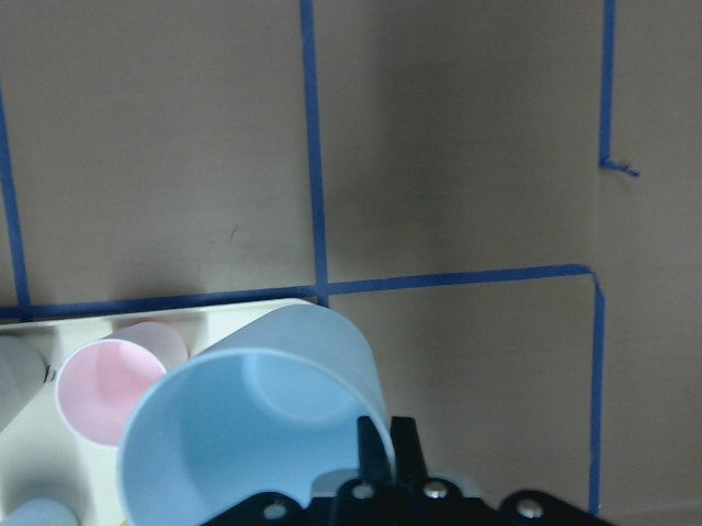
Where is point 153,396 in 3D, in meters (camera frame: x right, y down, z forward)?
(-0.060, 0.039, 0.152)

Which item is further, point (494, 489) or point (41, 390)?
point (494, 489)

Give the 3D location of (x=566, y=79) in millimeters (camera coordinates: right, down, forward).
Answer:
(172, -150, 411)

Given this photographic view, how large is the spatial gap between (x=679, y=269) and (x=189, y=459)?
0.439 metres

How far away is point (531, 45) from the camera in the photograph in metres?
0.405

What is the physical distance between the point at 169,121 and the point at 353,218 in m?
0.163

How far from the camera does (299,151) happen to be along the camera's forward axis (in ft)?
1.331

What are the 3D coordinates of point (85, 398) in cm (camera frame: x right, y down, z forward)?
(-19.0, 9.4, 35.9)

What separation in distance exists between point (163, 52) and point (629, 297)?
1.421 feet

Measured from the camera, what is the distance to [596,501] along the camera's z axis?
47.2cm

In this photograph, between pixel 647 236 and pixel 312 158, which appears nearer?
pixel 312 158

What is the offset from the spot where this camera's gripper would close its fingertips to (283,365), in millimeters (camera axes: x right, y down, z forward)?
(-41, -16, 49)

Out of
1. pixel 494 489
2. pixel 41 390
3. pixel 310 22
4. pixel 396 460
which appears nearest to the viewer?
pixel 396 460

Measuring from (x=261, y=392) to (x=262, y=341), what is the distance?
6.8 centimetres

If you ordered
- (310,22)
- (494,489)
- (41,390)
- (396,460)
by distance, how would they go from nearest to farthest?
(396,460) → (310,22) → (41,390) → (494,489)

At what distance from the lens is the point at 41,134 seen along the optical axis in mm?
391

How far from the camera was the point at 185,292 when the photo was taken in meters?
0.417

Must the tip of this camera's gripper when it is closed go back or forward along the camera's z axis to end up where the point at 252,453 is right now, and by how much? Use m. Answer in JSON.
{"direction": "forward", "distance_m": 0.033}

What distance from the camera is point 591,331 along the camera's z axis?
1.464 ft

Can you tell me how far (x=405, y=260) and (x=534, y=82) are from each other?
0.580 ft

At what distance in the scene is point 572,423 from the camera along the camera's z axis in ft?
1.505

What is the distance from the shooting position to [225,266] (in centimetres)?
41.6

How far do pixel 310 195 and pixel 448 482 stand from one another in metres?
0.320

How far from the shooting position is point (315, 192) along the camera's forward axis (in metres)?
0.411

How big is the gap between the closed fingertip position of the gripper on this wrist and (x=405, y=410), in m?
0.296

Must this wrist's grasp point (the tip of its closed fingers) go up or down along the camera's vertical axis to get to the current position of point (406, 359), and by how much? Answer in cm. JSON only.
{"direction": "down", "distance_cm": 2.4}

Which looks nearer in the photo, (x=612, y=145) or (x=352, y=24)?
(x=352, y=24)
